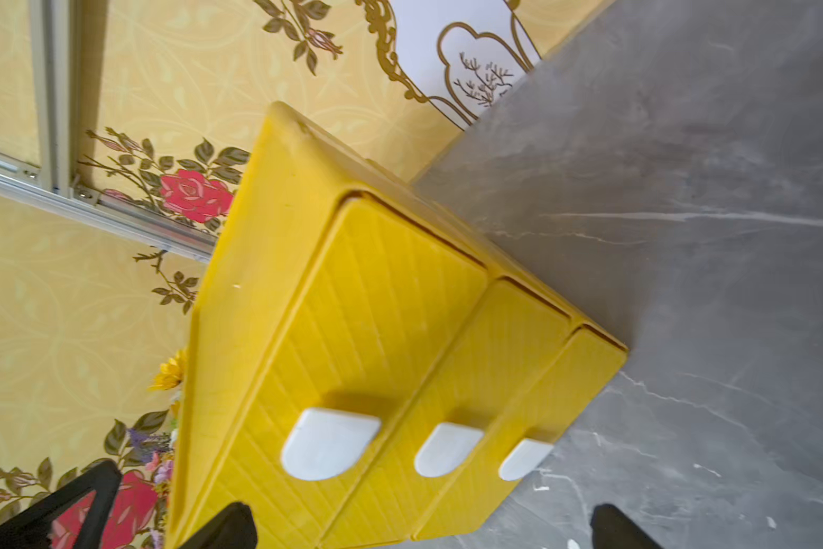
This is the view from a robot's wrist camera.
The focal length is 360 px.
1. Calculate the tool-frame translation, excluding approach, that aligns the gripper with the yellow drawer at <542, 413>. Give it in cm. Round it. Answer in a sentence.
Go 8 centimeters to the right and 6 centimeters down.
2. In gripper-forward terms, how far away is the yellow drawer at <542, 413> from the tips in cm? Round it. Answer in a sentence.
The yellow drawer at <542, 413> is 12 centimeters ahead.
